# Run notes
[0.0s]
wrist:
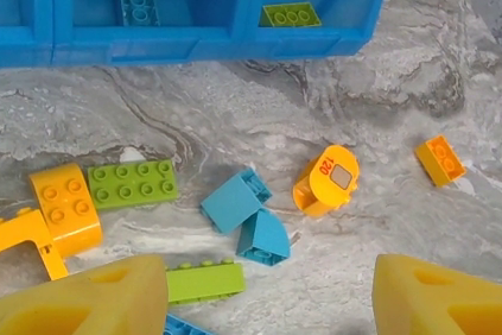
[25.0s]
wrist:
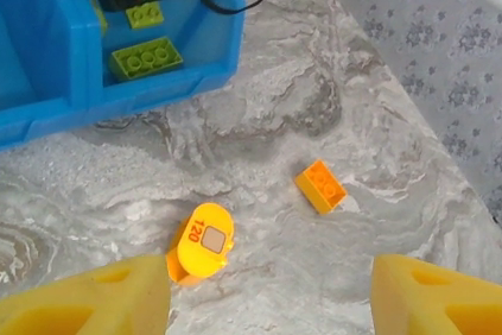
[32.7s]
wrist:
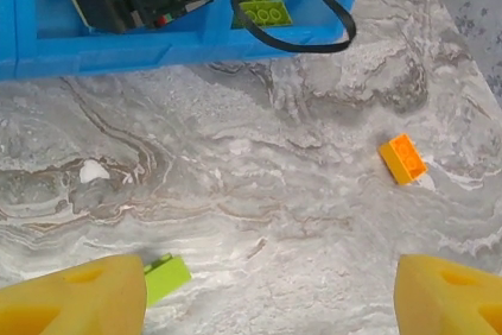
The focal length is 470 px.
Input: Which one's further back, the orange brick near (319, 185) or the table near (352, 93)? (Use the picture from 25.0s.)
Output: the table
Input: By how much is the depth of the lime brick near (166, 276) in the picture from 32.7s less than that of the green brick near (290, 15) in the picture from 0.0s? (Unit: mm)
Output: 179 mm
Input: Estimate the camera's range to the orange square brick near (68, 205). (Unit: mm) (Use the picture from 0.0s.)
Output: 310 mm
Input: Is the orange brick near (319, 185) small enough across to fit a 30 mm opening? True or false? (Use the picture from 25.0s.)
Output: false
